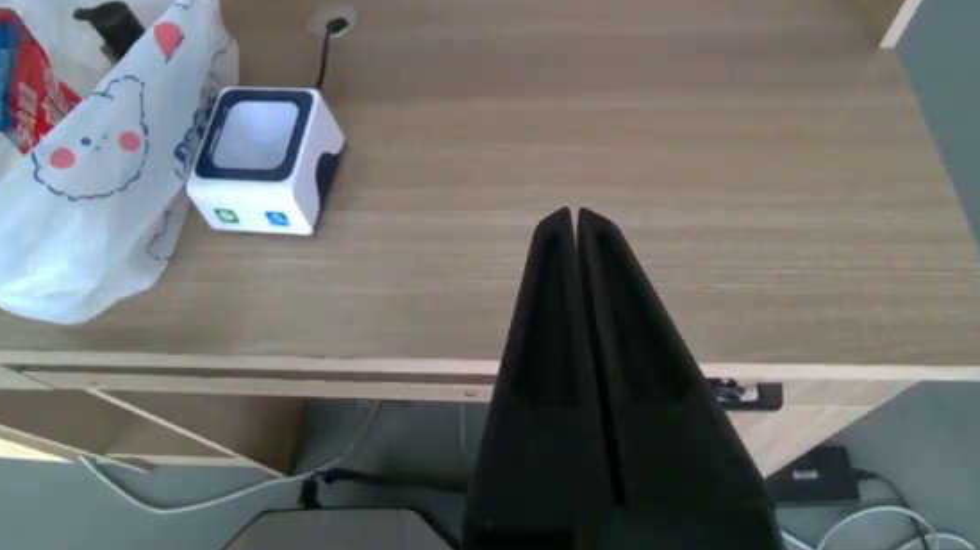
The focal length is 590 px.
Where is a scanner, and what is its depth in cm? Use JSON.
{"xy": [261, 158], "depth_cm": 46.7}
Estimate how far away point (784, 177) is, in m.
0.507
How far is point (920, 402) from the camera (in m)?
1.134
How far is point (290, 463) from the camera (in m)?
1.074
